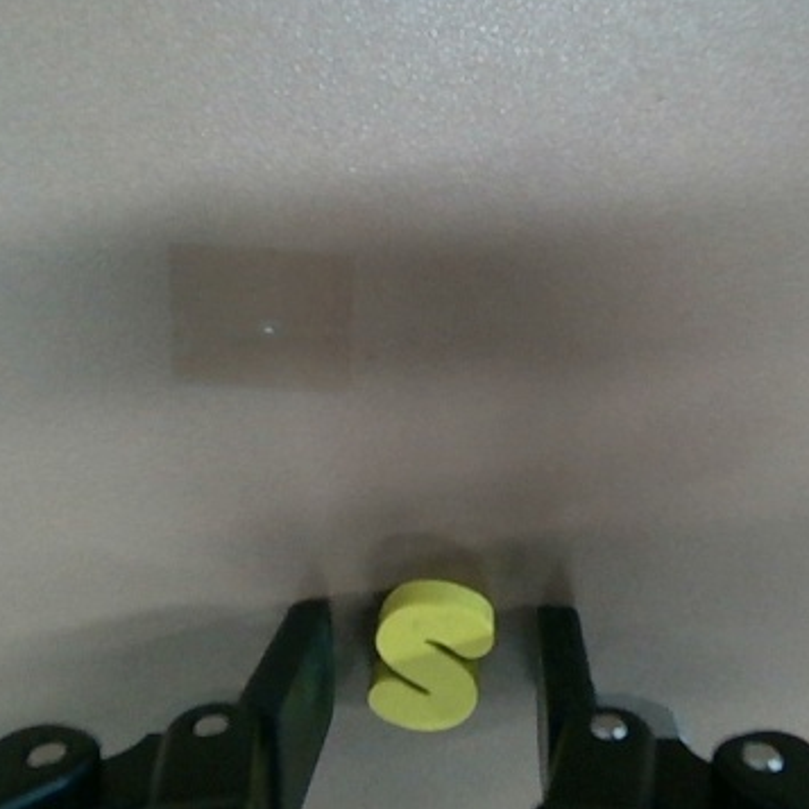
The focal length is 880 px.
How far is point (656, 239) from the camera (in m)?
0.141
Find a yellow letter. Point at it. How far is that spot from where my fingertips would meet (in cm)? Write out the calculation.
Where the fingertips would meet: pixel (439, 660), depth ≈ 16.4 cm
Yellow letter: pixel (438, 626), depth ≈ 14.7 cm
Ahead = object depth - fingertip depth = 14.7 - 16.4 = -1.7 cm
Right of the fingertips ≈ 0.1 cm
Down from the fingertips ≈ -1.2 cm
Total distance = √(ahead² + right² + down²) = √((-1.7)² + 0.1² + (-1.2)²) = 2.1 cm
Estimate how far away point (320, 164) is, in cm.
13.8
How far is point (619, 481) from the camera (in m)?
0.149
